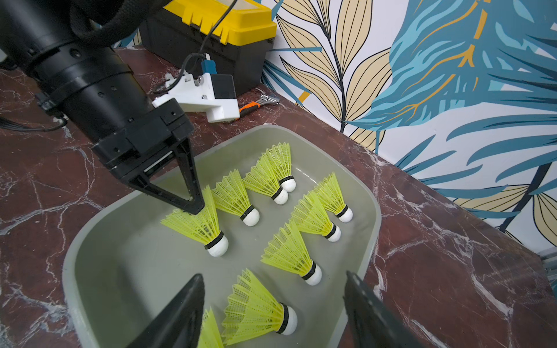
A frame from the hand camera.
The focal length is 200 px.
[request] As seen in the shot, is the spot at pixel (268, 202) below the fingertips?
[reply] no
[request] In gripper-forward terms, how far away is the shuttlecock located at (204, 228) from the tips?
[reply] 12.9 centimetres
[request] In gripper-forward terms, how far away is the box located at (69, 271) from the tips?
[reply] 5.2 centimetres
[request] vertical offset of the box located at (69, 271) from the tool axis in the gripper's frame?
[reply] 6.0 centimetres down
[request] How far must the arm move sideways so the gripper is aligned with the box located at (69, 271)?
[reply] 17.8 centimetres left
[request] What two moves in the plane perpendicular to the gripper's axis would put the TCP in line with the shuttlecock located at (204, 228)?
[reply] 8.9 centimetres left, 8.3 centimetres down
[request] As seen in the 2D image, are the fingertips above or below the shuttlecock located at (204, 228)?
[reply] below
